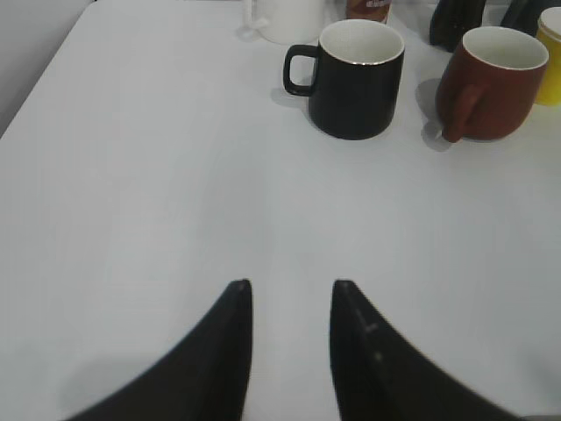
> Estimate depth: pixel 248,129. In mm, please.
About 443 millimetres.
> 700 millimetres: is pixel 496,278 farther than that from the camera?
No.
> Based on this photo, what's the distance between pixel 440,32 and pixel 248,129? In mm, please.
About 289 millimetres.
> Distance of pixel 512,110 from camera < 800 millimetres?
Yes.
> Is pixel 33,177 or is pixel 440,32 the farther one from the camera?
Pixel 440,32.
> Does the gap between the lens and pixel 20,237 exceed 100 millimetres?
Yes.
